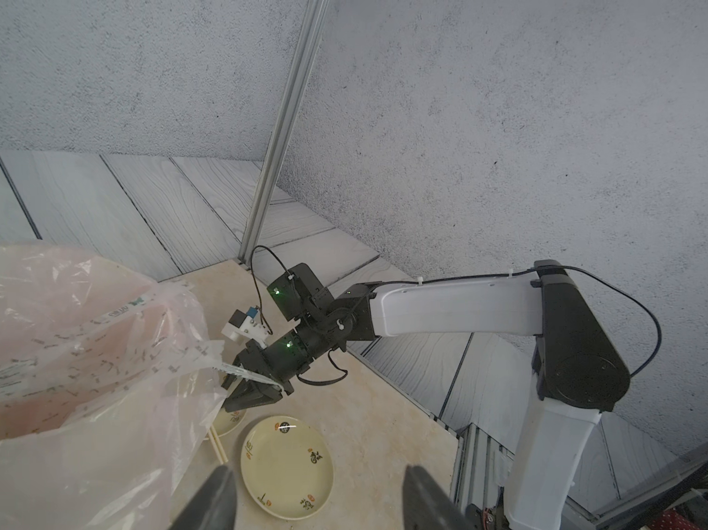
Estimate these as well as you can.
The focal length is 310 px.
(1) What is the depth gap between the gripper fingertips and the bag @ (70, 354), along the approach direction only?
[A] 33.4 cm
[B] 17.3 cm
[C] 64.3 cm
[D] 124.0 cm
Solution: B
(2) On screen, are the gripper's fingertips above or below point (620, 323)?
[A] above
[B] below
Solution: B
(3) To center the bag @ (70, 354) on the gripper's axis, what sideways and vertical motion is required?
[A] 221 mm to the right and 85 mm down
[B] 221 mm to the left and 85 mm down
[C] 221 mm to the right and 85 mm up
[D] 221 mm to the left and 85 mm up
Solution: B
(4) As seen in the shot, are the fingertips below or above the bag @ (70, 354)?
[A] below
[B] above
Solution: A
